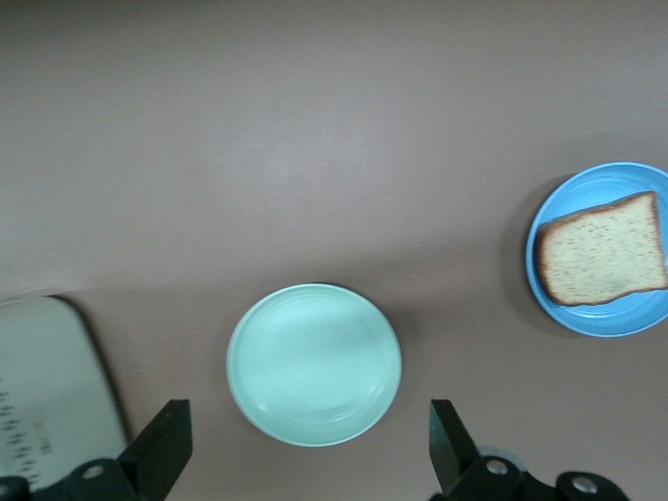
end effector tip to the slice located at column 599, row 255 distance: 42.4 centimeters
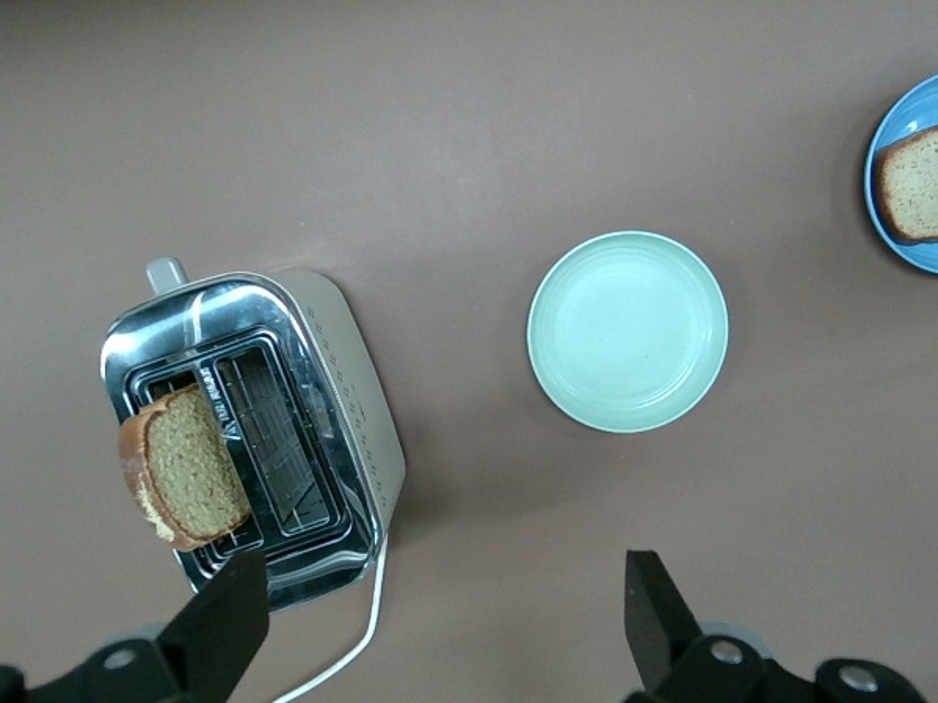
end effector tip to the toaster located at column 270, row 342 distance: 30.4 centimeters
